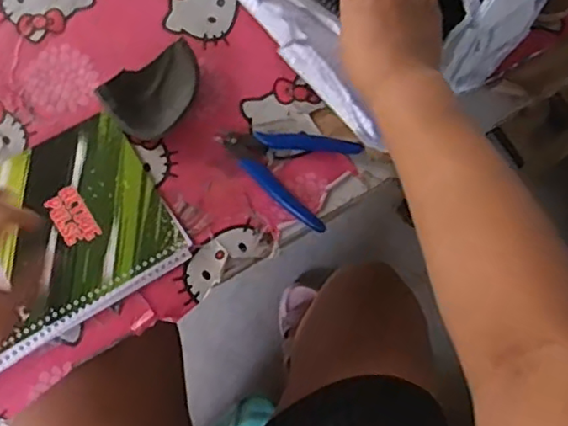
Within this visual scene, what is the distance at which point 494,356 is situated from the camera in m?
0.343

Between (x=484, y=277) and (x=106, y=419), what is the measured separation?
36.1 centimetres

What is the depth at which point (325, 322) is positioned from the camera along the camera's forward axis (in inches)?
25.81

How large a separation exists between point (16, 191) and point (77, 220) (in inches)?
2.34

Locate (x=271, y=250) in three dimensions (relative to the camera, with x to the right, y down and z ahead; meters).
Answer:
(-0.011, 0.032, 0.518)

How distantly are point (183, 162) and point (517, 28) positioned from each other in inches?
12.53

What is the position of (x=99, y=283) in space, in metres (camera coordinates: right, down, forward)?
(-0.151, 0.058, 0.496)

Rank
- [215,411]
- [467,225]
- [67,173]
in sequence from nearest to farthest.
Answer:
[467,225], [67,173], [215,411]

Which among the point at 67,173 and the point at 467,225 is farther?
the point at 67,173

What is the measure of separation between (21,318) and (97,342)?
0.063 metres

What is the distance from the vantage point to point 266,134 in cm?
54.4

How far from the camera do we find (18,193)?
0.512m

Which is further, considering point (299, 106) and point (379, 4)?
point (299, 106)

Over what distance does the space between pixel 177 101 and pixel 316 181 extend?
0.458ft

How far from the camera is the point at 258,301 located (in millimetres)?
1205

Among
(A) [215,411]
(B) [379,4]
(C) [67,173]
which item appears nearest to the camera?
(B) [379,4]

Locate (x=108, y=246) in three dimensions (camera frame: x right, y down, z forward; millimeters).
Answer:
(-146, 28, 505)

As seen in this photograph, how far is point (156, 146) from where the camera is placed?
53.8 cm

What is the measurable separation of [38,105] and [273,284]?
0.740 m

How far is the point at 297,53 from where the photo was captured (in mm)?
530

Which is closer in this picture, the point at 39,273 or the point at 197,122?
the point at 39,273

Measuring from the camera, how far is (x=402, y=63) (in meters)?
0.450

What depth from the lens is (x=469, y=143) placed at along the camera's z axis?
0.406 metres
